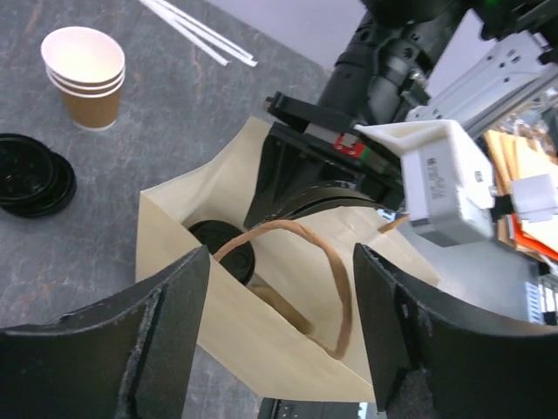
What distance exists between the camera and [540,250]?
0.715m

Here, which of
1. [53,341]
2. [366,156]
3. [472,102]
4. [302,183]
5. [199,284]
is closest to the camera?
[53,341]

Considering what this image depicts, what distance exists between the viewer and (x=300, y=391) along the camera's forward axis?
1.016ft

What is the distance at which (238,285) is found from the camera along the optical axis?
21.3cm

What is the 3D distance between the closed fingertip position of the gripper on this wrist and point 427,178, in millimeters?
73

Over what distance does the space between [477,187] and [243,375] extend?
0.353 m

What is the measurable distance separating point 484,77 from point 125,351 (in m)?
0.485

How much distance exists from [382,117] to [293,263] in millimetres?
229

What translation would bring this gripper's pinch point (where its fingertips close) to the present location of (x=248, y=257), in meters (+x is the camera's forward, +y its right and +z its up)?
(0.234, -0.038, -0.033)

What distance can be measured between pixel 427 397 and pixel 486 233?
9.8 centimetres

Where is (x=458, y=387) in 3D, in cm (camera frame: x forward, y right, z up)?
(6.1, 3.2, -3.2)

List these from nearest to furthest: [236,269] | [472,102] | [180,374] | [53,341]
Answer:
[53,341] < [180,374] < [236,269] < [472,102]

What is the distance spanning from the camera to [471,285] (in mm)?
654

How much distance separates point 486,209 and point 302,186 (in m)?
0.115

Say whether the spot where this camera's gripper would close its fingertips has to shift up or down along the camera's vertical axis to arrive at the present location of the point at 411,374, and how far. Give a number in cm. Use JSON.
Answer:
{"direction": "down", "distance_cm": 2.1}

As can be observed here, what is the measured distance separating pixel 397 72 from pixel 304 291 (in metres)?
0.288

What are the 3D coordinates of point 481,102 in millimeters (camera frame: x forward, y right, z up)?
(429, 251, 137)

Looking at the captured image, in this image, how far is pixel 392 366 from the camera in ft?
0.316

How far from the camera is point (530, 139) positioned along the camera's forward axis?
0.890 m

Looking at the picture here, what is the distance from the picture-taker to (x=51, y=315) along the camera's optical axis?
1.287 ft

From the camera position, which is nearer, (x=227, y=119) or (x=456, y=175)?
(x=456, y=175)

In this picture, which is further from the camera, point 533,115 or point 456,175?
point 533,115

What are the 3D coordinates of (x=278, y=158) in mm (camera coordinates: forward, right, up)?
(256, -4, 39)

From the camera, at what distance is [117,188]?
1.580ft

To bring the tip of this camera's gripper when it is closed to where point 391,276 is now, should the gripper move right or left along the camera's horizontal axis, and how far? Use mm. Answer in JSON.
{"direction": "right", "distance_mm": 34}

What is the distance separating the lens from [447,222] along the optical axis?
0.464 ft

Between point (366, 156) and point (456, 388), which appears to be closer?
point (456, 388)
